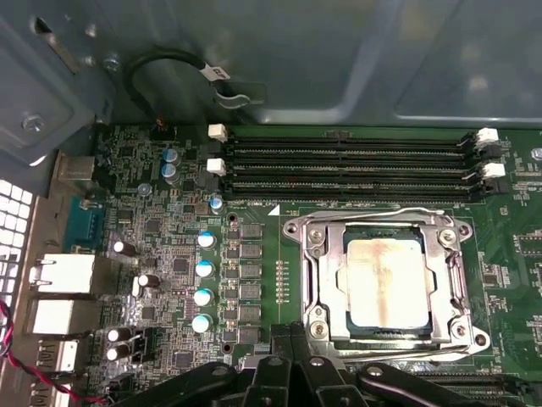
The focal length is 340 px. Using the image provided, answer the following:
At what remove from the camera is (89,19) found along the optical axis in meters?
0.13

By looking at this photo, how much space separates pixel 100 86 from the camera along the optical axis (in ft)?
0.48

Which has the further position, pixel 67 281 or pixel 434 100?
pixel 434 100

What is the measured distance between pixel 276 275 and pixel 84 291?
8.9cm

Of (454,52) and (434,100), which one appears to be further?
(434,100)

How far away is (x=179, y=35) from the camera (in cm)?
13.7

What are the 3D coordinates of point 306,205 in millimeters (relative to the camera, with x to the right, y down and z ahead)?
(21, -1, 186)

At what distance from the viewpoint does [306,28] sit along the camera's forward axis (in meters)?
0.13

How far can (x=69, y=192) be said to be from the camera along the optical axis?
0.554ft

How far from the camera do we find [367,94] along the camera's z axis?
17.3 cm

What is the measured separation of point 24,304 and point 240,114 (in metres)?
0.14

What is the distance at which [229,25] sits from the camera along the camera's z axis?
133mm

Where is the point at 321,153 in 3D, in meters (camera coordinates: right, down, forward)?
(0.030, -0.031, 0.192)

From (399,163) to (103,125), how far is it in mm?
173

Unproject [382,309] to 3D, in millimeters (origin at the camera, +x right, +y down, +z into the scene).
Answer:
(55, 50, 163)

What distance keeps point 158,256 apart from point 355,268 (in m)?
0.10

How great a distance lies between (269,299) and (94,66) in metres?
0.13

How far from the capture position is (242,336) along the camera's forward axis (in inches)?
6.37

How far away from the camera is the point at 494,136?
17.7 cm

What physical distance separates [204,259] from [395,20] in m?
0.14

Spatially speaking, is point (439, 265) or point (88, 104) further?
point (439, 265)
